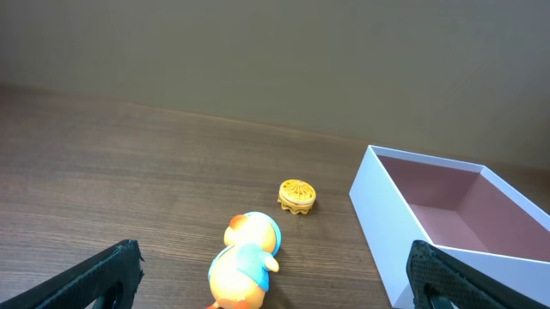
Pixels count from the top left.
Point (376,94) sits 60.4 cm from the camera.
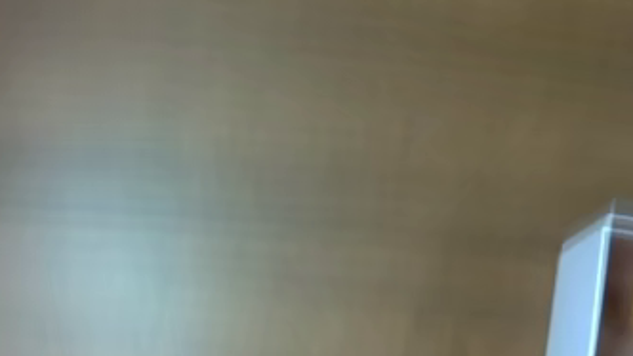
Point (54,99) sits 48.1 cm from the camera.
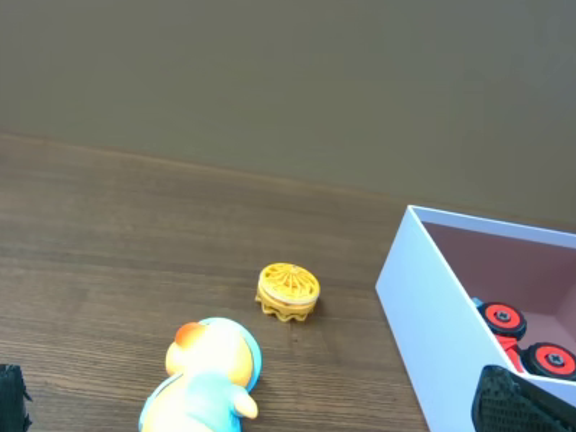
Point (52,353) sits 29.6 cm from the camera.
